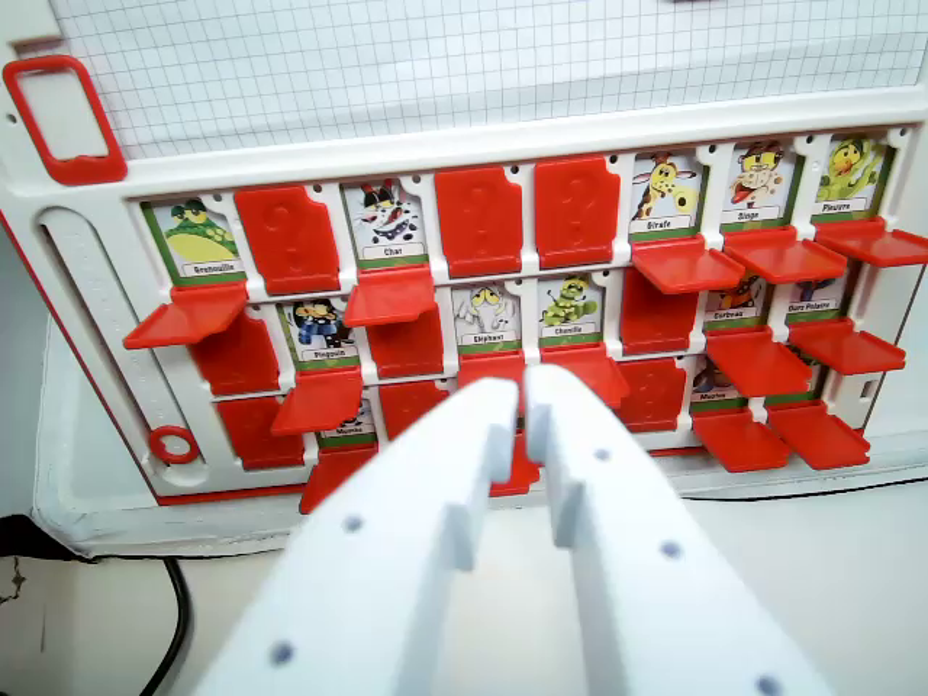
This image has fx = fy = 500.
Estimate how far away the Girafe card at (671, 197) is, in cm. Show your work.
Real size ≈ 2.4 cm
Edge pixels: (632, 197), (701, 197)
Apparent size = 701 − 632 = 69 px
Distance from the camera = focal length × real size ÷ apparent size = 500 × 2.4 ÷ 69 = 17.4 cm
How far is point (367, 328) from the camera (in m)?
0.185
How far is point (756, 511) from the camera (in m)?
0.230
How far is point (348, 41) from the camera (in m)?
0.141
